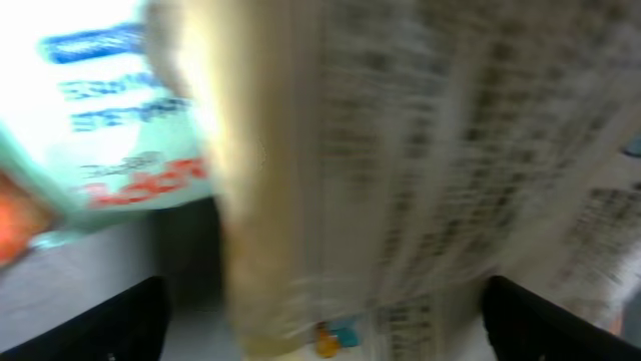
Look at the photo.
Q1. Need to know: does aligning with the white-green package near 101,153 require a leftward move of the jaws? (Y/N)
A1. Y

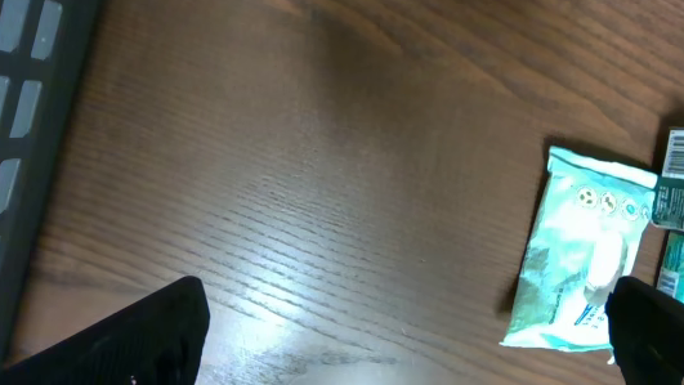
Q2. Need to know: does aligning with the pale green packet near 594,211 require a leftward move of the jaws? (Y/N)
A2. N

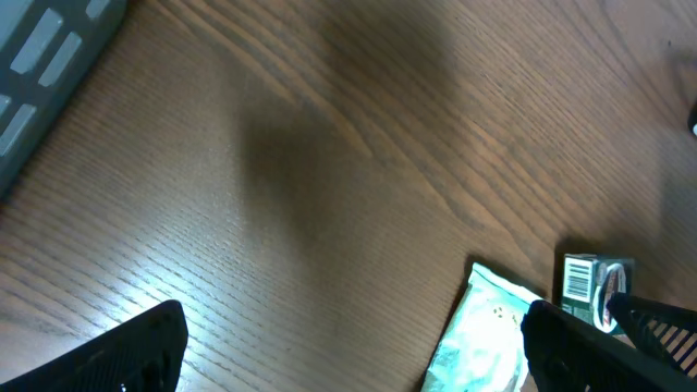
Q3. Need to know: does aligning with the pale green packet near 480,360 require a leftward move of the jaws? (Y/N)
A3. N

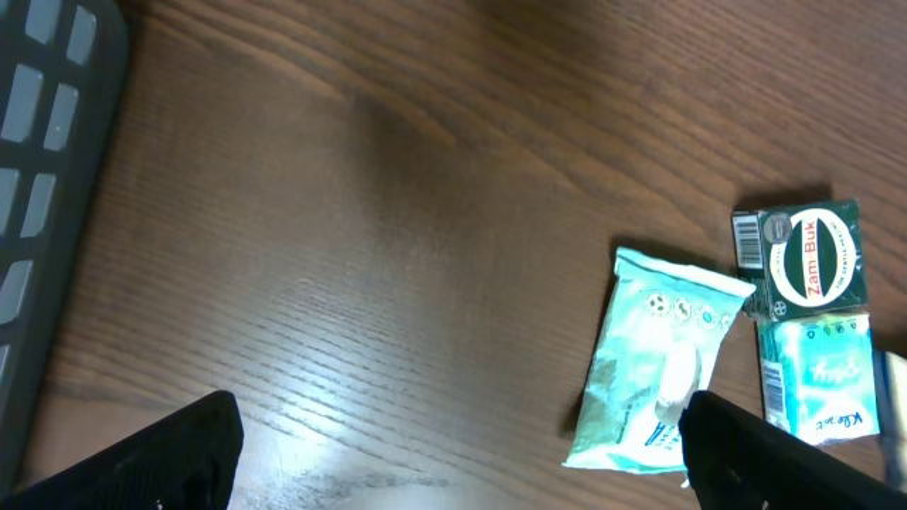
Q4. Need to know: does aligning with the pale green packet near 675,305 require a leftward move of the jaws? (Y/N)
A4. N

